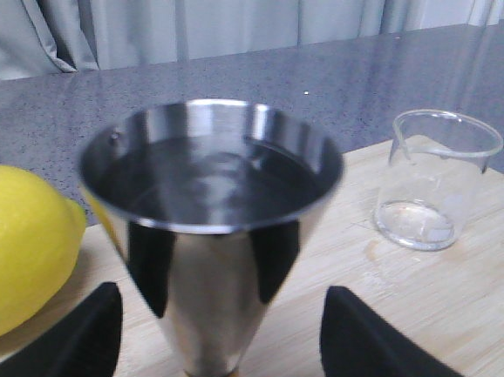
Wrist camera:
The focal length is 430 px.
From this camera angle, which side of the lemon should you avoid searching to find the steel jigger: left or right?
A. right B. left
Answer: B. left
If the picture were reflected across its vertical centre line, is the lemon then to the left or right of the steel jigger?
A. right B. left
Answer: A. right
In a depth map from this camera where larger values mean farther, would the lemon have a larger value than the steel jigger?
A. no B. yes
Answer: B. yes
